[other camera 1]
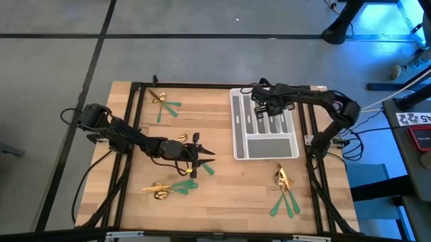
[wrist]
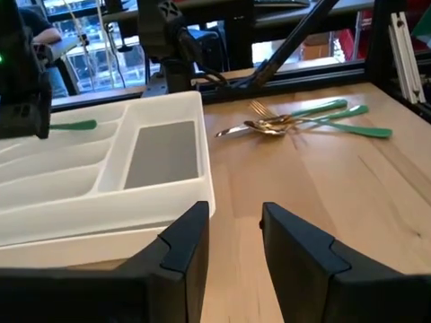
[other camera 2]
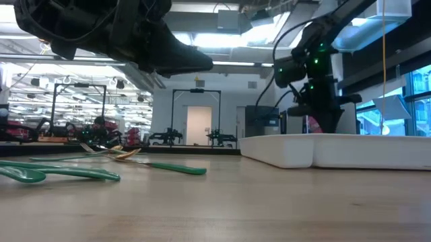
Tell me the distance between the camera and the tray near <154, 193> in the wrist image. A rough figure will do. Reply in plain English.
29 cm.
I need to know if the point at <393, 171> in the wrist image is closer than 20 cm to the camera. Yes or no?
No.
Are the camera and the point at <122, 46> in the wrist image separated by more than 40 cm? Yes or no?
Yes.
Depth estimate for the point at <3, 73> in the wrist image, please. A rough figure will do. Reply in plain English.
I'd estimate 30 cm.
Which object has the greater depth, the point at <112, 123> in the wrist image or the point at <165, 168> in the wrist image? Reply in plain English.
Probably the point at <112, 123> in the wrist image.
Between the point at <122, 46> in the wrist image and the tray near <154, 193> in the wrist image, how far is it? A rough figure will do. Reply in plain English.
Looks like 76 cm.
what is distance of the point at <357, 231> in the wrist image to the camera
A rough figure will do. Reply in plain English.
28 cm, roughly.
